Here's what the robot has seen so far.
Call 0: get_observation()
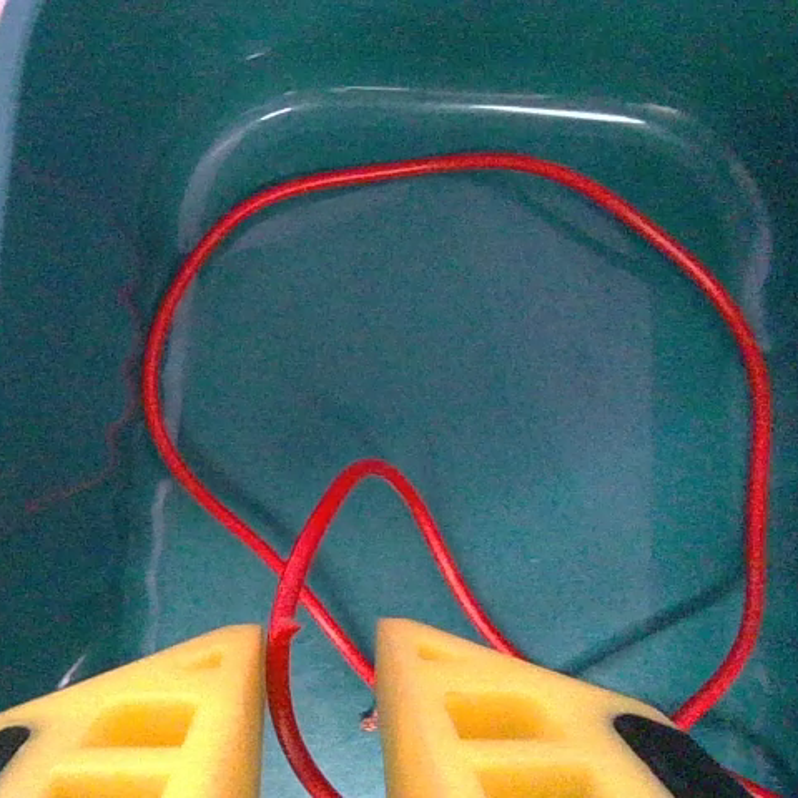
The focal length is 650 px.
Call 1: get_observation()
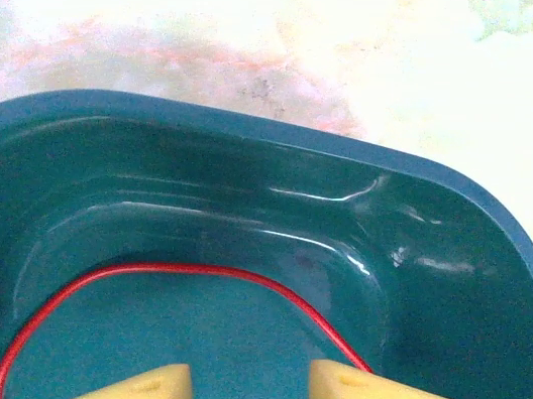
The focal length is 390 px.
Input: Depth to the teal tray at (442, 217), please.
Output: 10.7 cm.
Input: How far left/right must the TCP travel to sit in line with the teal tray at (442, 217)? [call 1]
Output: Right: 5.3 cm.
